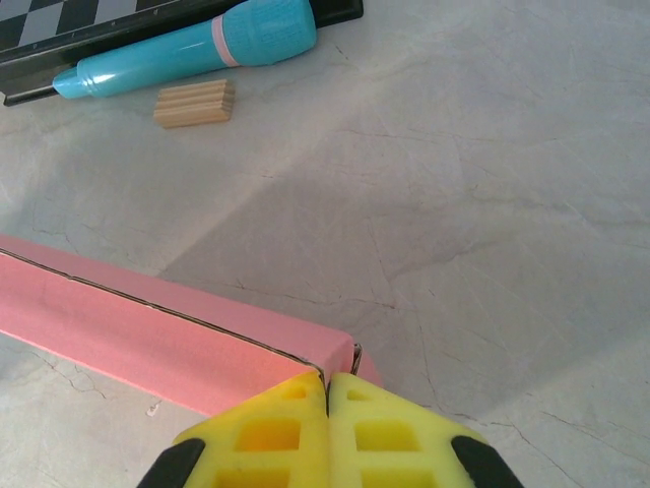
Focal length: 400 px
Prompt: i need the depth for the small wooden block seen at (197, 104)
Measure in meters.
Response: I'd say 0.303 meters.

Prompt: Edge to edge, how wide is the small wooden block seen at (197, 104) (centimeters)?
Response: About 3.2 centimeters.

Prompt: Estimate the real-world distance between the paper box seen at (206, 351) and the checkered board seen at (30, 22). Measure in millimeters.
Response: Estimated: 405 millimeters.

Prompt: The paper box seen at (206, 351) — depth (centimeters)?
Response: About 10.4 centimeters from the camera.

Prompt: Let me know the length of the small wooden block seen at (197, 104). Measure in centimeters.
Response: 6.4 centimeters or so.

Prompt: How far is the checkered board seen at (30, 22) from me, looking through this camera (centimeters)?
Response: 35.2 centimeters.

